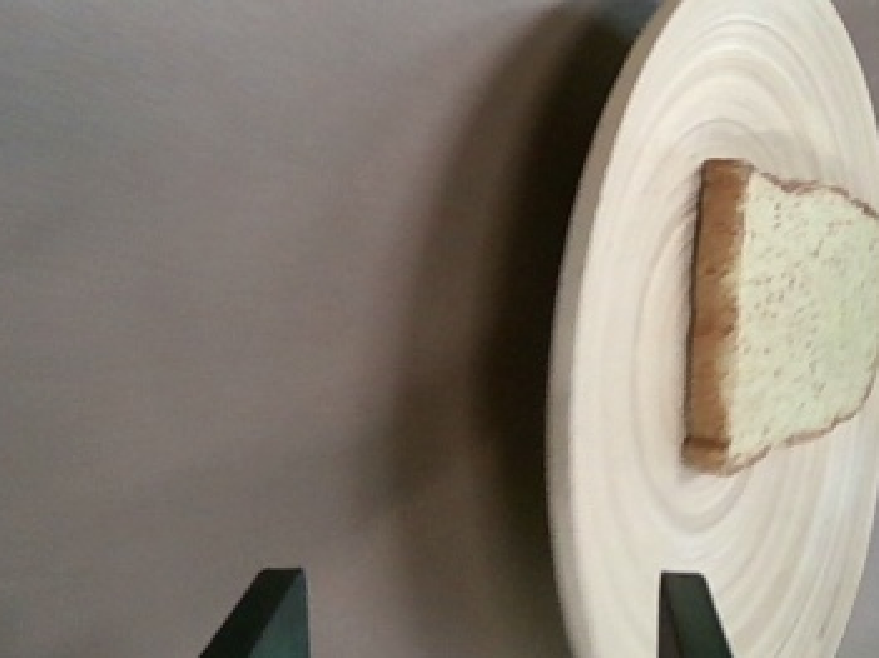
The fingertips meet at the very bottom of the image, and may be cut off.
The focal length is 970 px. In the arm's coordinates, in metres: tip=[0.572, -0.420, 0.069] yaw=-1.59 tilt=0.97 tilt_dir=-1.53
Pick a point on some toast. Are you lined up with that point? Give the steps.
Toast: at (787, 313)
Spot straight below the gripper: (207, 578)
Gap right in the image ≈ 0.248 m
Gap up in the image ≈ 0.042 m
Image right, in the arm's axes = (cos(yaw), sin(yaw)) = (cos(-1.59), sin(-1.59)) = (-0.019, -1.000)
Image up, in the arm's axes = (-sin(yaw), cos(yaw)) = (1.000, -0.019)
Move = gap right * image right + gap up * image up = 0.248 * (-0.019, -1.000) + 0.042 * (1.000, -0.019) = (0.037, -0.249) m
New position = tip + move = (0.572, -0.420) + (0.037, -0.249) = (0.609, -0.669) m
Distance to move = sqrt(0.037^2 + (-0.249)^2) = 0.252 m
Lined up (within 0.02 m)? 0.252 >= 0.02, so no
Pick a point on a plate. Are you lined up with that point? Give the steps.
Plate: at (612, 429)
Spot straight below the gripper: (207, 578)
Gap right in the image ≈ 0.141 m
Gap up in the image ≈ 0.011 m
Image right, in the arm's axes = (cos(yaw), sin(yaw)) = (cos(-1.59), sin(-1.59)) = (-0.019, -1.000)
Image up, in the arm's axes = (-sin(yaw), cos(yaw)) = (1.000, -0.019)
Move = gap right * image right + gap up * image up = 0.141 * (-0.019, -1.000) + 0.011 * (1.000, -0.019) = (0.008, -0.141) m
New position = tip + move = (0.572, -0.420) + (0.008, -0.141) = (0.580, -0.561) m
Distance to move = sqrt(0.008^2 + (-0.141)^2) = 0.141 m
Lined up (within 0.02 m)? 0.141 >= 0.02, so no
